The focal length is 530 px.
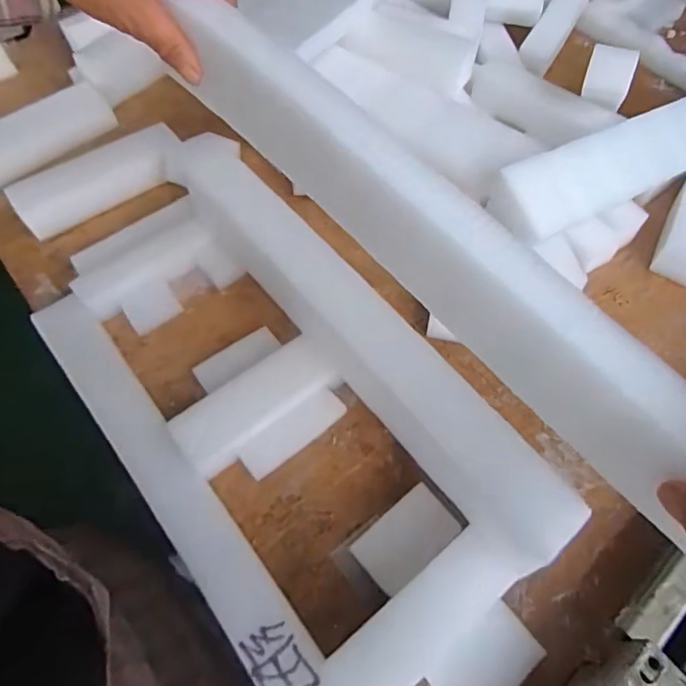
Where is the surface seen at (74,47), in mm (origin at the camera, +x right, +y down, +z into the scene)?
(-368, -410, 726)

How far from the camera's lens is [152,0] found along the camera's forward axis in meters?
0.318

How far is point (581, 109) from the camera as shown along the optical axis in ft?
2.017

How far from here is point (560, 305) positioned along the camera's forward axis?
0.811 ft

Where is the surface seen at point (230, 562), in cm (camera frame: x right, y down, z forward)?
(-9.1, 17.9, 47.1)

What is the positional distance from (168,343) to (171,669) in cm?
29.1

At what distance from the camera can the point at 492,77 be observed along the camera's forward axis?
686 millimetres

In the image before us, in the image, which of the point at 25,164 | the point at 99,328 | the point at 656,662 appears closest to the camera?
the point at 656,662

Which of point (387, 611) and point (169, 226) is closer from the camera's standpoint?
point (387, 611)

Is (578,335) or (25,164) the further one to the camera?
(25,164)

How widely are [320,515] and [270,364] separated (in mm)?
146

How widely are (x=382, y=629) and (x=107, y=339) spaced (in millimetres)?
386

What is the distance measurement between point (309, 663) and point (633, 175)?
56.1cm

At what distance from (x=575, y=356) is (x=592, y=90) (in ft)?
1.697

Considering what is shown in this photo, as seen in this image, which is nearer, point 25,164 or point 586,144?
point 586,144

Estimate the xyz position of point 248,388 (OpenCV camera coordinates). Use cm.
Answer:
(-8.6, 4.0, 50.9)

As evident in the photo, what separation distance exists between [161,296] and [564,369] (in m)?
0.463

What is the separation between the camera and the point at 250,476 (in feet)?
1.694

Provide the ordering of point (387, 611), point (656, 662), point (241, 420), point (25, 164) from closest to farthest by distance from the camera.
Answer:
point (656, 662) < point (387, 611) < point (241, 420) < point (25, 164)

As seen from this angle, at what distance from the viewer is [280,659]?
429 mm

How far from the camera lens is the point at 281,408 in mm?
503

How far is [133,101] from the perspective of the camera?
0.753 metres

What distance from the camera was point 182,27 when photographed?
0.326 meters
